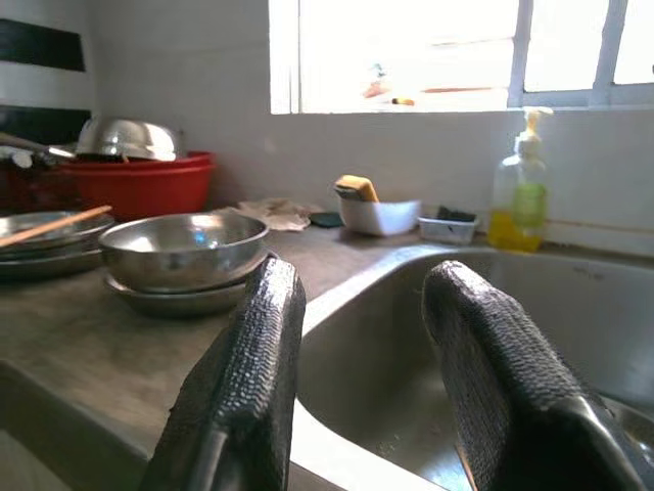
| distance between the point at <271, 137> and the point at <19, 329> (mm) | 611 |
| the point at <625, 393> depth from viewpoint (mm) | 522 |
| the point at <193, 277> distance from the point at <119, 126> (mm) | 558 |
| distance from the point at <625, 393> to the point at <504, 188> (mm) | 301 |
| the point at <504, 188>/the point at <119, 126> farther from lens | point at <119, 126> |
